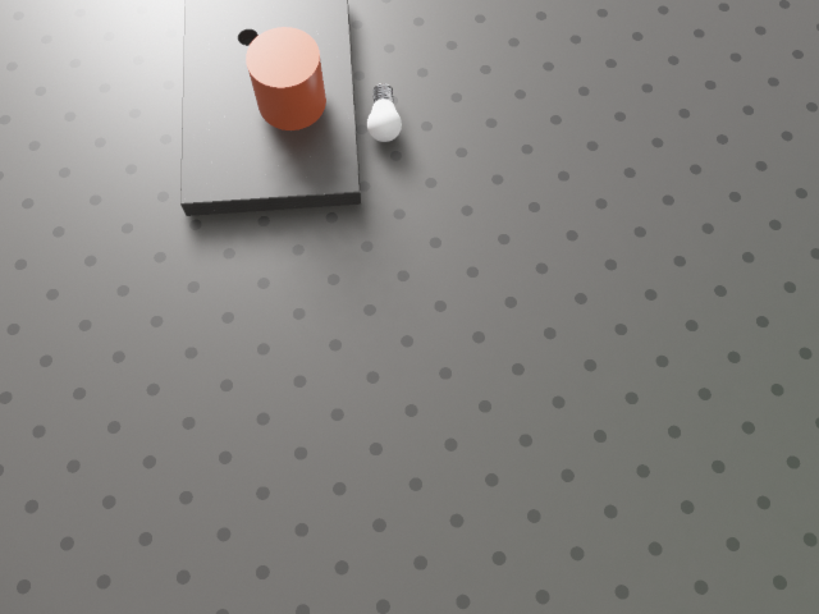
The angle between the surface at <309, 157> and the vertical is 90°.
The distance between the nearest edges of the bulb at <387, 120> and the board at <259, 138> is 0.7 cm.
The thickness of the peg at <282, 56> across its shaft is 4.0 cm.
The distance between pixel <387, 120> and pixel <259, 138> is 7.4 cm.
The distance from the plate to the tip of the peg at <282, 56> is 4.1 cm.
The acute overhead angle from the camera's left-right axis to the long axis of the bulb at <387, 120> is 87°.
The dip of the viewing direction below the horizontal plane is 68°.
